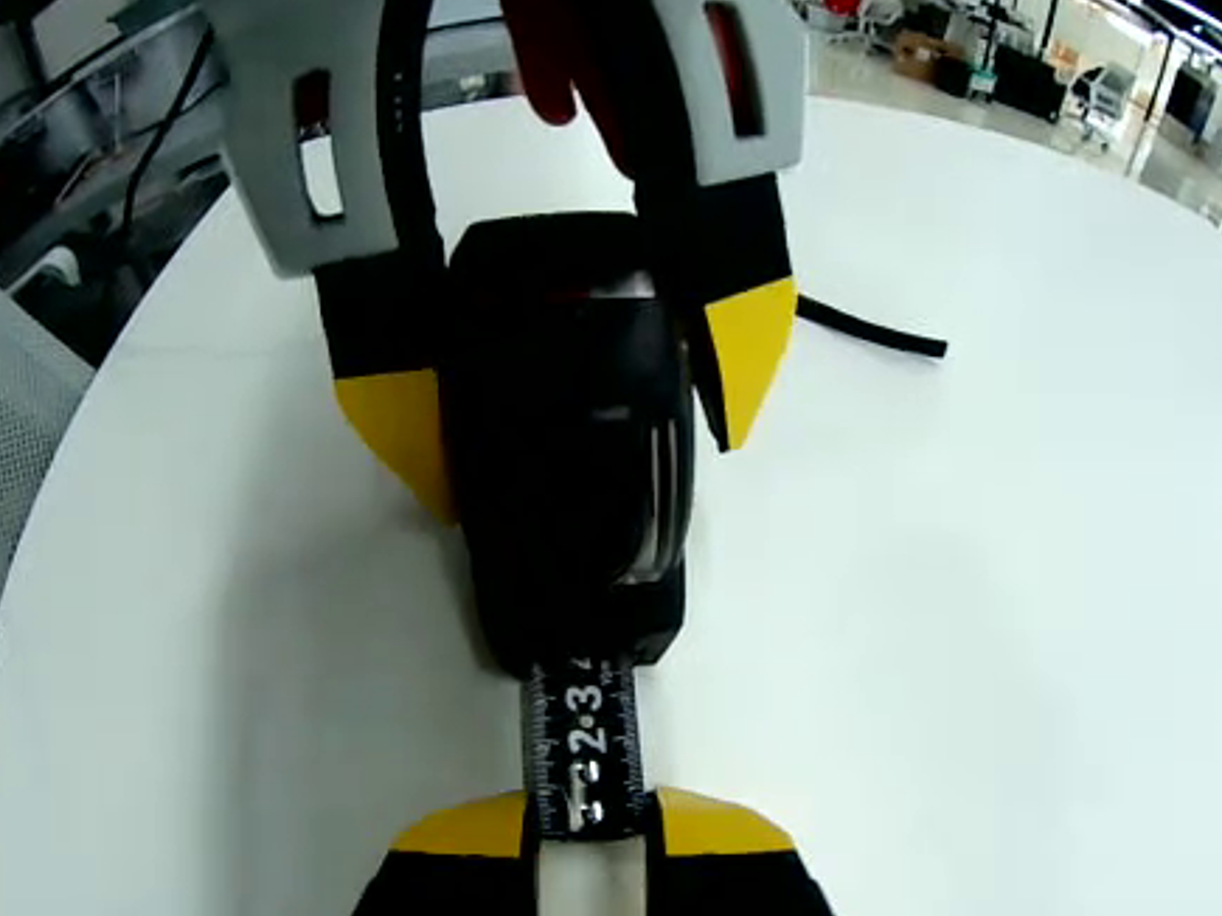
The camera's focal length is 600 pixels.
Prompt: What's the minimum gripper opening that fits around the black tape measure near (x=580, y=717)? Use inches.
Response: About 0.9 in.

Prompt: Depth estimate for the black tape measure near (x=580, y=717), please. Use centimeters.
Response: Estimated at 12.1 cm.

